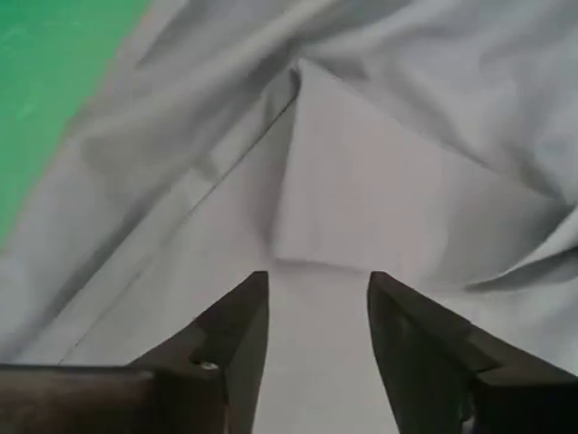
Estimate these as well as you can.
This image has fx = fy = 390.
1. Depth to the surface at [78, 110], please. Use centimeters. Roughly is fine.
16 cm
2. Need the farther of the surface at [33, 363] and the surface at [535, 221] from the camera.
the surface at [535, 221]
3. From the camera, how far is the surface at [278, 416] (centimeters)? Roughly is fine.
17 cm
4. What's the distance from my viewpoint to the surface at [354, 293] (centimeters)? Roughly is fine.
19 cm
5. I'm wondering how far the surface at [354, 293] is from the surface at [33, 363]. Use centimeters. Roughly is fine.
14 cm
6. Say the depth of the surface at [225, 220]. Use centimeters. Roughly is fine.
17 cm
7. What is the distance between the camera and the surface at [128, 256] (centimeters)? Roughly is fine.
16 cm
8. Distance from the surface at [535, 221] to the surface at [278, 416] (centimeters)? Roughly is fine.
17 cm
